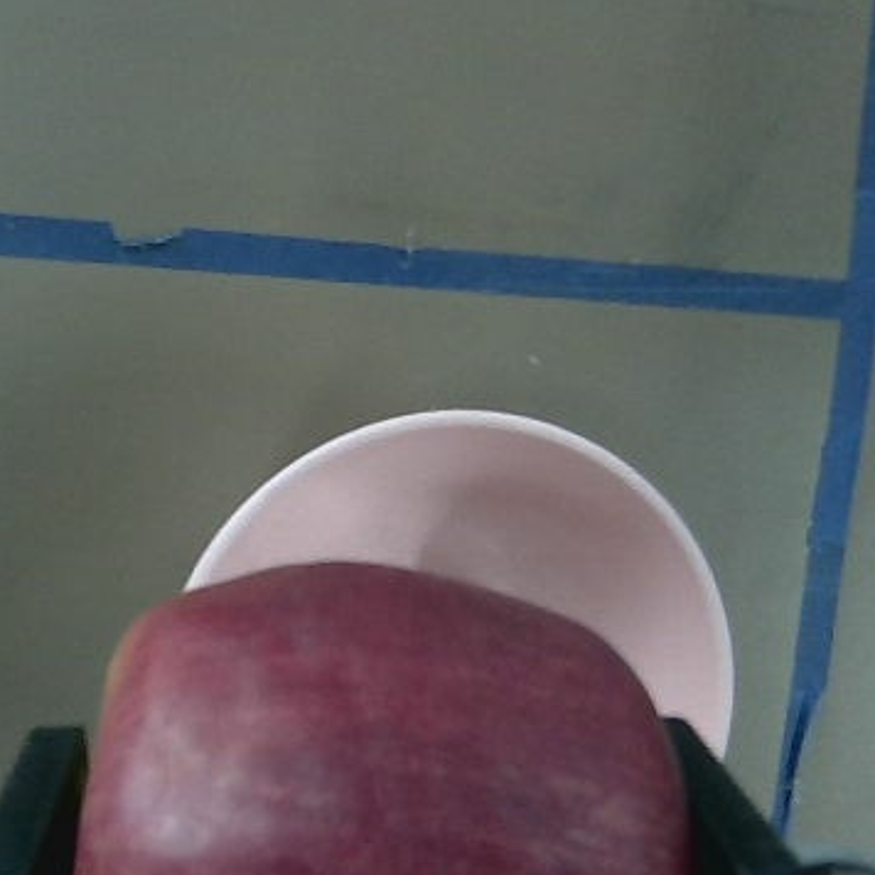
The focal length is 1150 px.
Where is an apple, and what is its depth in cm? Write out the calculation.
Location: (384, 841)
Opposite edges: (82, 830), (686, 830)
Size in the image = 686 - 82 = 604 px
Physical size ≈ 6.3 cm
Distance = focal length · physical size / size in the image = 1150 · 6.3 / 604 = 12.0 cm
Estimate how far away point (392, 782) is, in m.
0.112
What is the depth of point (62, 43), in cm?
26.7
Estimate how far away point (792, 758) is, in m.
0.304
